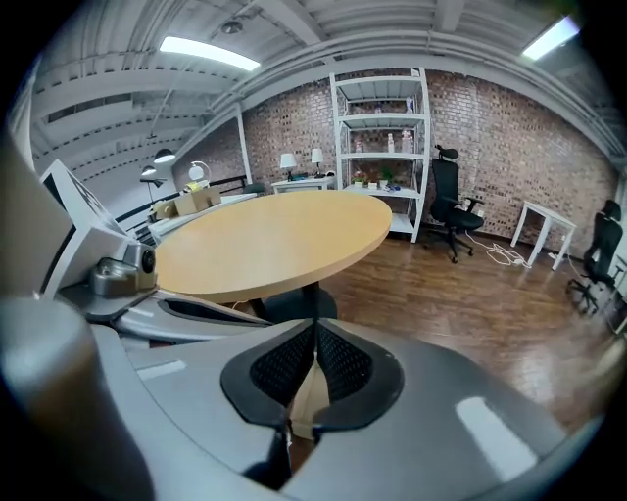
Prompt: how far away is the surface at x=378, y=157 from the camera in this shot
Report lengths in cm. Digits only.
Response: 137.4

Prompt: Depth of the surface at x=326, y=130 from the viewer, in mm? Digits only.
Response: 2002

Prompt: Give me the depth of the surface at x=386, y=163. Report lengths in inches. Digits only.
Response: 74.5

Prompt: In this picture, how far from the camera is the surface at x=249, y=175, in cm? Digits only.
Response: 293.9

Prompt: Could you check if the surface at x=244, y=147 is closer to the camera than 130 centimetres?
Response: no

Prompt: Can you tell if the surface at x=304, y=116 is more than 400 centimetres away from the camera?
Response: no

